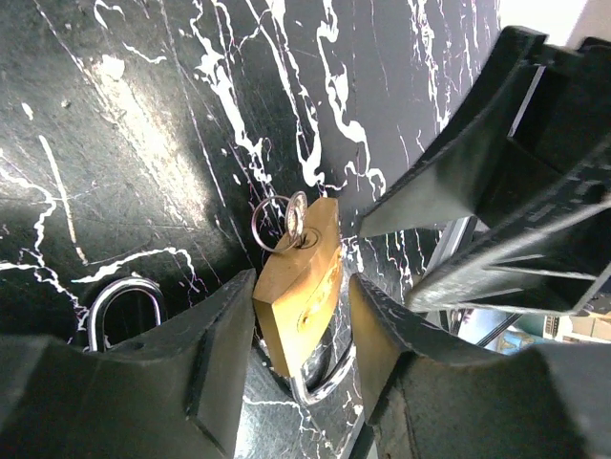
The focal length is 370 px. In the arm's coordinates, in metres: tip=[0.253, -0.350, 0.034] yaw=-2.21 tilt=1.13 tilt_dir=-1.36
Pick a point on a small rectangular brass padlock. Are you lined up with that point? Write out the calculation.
Small rectangular brass padlock: pixel (296, 295)
Where the gripper would land if lowered straight down: (302, 281)
Offset right in the image ≈ -0.007 m
Offset up in the image ≈ -0.004 m
Image right, in the arm's axes = (cos(yaw), sin(yaw)) = (cos(-2.21), sin(-2.21)) = (-0.597, -0.803)
Image up, in the arm's axes = (-sin(yaw), cos(yaw)) = (0.803, -0.597)
Move = offset right × image right + offset up × image up = -0.007 × (-0.597, -0.803) + (-0.004) × (0.803, -0.597) = (0.001, 0.008) m
New position = tip + move = (0.253, -0.350) + (0.001, 0.008) = (0.254, -0.342) m
Length of the move = √(0.001² + 0.008²) = 0.008 m
Lined up (within 0.02 m)? 0.008 < 0.02, so yes
